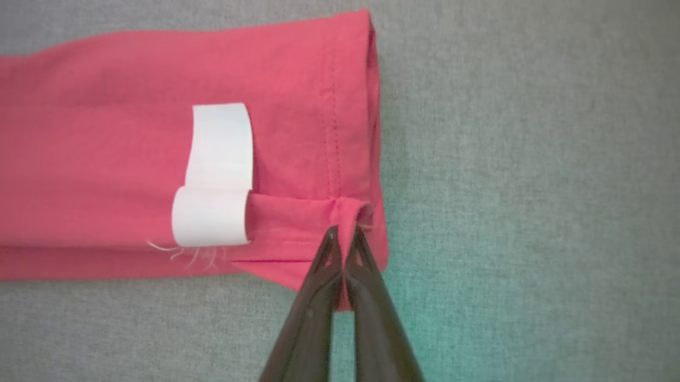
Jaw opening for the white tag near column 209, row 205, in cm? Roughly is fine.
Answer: 3
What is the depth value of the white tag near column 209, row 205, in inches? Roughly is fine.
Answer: 4
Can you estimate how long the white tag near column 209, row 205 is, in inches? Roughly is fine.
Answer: 2
